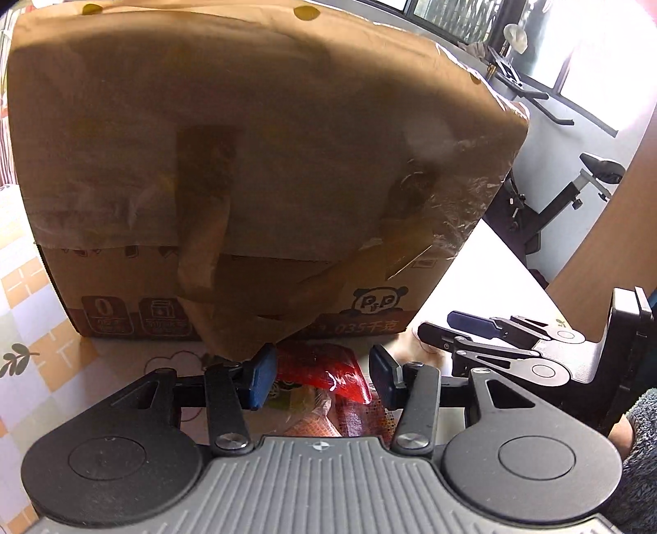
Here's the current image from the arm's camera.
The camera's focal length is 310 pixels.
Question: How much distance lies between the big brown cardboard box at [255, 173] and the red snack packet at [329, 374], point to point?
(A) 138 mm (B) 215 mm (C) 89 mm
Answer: A

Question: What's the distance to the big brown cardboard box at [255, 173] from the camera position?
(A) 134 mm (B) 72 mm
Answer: A

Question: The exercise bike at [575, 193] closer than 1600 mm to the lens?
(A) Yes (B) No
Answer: A

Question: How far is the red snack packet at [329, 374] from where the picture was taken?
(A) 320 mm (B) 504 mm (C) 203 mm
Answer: C

